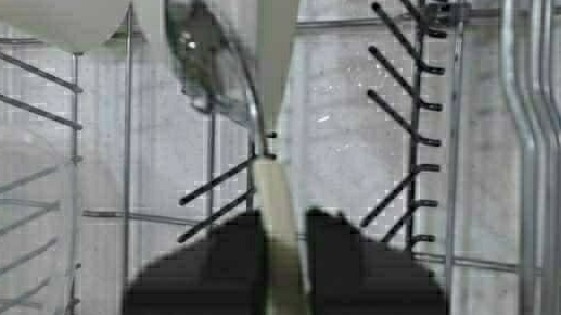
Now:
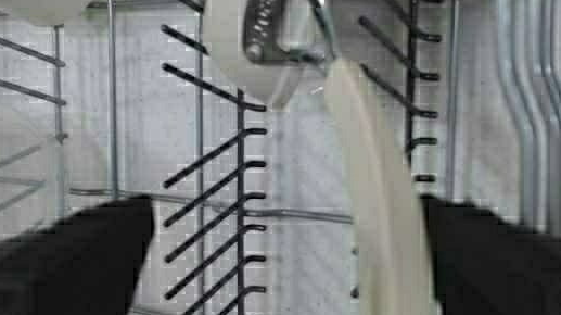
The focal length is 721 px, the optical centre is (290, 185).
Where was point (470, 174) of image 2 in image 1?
[470, 200]
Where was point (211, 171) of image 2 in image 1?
[218, 196]
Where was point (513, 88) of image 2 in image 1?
[516, 102]
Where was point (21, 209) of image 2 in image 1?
[35, 227]
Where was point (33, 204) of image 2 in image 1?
[47, 223]
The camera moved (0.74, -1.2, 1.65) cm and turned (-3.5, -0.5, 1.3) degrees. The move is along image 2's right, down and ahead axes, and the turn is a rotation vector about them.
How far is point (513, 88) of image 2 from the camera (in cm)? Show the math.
In image 1: (516, 102)
Lens distortion: small
Corrected for the turn = (516, 102) rotated by (3.5, 0.5, -1.3) degrees = (523, 51)
Shift in y = 51 - 88 = -37 px
Pixels from centre = 51 - 185 = -134 px
Depth = (focal length * move down - pixels from centre * move ahead) / shift = (721 * (-1.2) - (-134) * 1.65) / (-37) = (-865.2 - (-221.1)) / (-37) = -644.1 / (-37) = 17.4 cm
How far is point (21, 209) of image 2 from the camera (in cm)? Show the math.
In image 1: (35, 227)
Lens distortion: small
Corrected for the turn = (35, 227) rotated by (3.5, 0.5, -1.3) degrees = (43, 189)
Shift in x = 43 - 21 = 22 px
Pixels from centre = 43 - 290 = -247 px
Depth = (focal length * move right - pixels from centre * move ahead) / shift = (721 * 0.74 - (-247) * 1.65) / 22 = (533.54 - (-407.55)) / 22 = 941.09 / 22 = 42.8 cm
